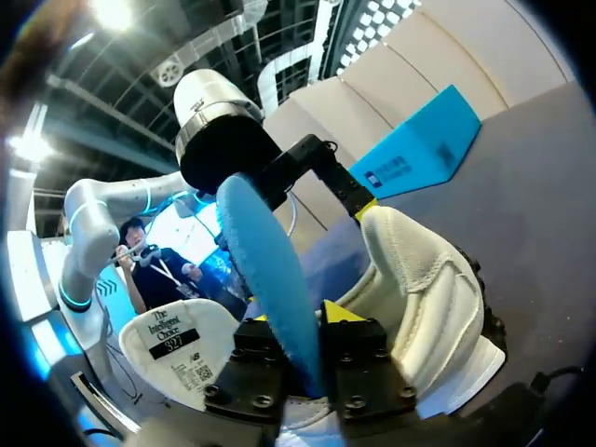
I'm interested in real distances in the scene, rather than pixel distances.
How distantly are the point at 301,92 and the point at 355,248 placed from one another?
191.2 centimetres

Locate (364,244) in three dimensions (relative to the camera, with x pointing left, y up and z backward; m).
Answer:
(-0.116, -0.033, -0.416)

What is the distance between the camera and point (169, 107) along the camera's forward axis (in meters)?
3.104

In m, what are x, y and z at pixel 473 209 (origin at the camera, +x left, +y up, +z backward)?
(-0.214, 0.025, -0.192)

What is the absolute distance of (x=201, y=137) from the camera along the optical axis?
99 mm

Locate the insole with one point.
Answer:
[265,270]

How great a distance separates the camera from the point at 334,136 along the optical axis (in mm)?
1701

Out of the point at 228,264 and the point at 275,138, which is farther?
the point at 228,264

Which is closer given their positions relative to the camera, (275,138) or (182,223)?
(182,223)

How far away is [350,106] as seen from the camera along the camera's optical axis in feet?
5.974

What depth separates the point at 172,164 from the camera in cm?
413.9

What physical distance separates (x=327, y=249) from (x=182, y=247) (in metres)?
1.518

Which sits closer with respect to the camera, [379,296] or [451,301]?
[451,301]

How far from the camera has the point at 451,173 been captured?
30.2 cm

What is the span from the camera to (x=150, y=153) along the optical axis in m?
3.451

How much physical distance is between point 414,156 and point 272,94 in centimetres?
582.0

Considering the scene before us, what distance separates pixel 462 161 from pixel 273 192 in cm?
40.0

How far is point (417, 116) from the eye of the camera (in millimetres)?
288
